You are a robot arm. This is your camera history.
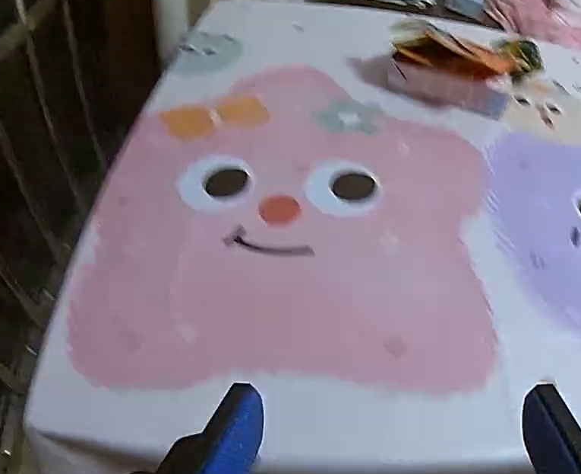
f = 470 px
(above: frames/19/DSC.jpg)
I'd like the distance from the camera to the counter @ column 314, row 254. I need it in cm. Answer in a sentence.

Its depth is about 36.0 cm.

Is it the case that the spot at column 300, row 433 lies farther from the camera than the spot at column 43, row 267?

no

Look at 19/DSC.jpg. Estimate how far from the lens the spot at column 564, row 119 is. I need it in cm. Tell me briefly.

Close to 50.3 cm.

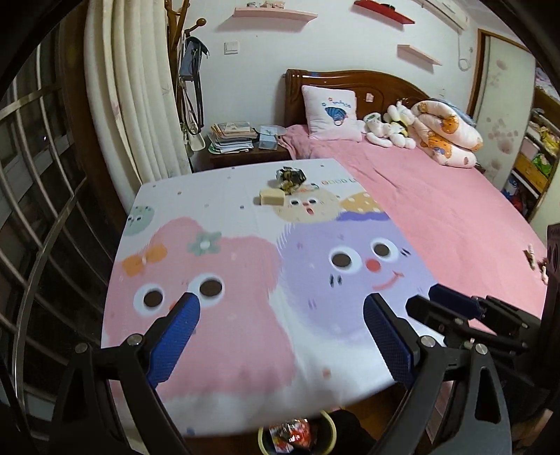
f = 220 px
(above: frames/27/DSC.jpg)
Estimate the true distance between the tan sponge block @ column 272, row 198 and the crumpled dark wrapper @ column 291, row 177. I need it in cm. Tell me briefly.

Around 7.0 cm, point to point.

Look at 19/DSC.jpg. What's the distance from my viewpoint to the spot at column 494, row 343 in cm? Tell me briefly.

Close to 30.8 cm.

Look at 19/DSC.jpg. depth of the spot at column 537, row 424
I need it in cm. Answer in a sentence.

Its depth is about 9.5 cm.

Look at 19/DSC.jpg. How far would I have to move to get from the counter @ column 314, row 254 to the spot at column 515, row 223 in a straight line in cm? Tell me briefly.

Best guess: 18.4 cm.

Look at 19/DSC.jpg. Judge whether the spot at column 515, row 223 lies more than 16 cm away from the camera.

yes

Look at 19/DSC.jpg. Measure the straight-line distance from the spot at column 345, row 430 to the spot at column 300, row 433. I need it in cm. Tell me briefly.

Somewhere around 2.8 cm.

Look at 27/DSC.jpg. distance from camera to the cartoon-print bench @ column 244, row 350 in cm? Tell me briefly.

Maybe 28.2 cm.

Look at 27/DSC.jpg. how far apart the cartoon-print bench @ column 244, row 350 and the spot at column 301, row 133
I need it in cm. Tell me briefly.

Around 121.4 cm.

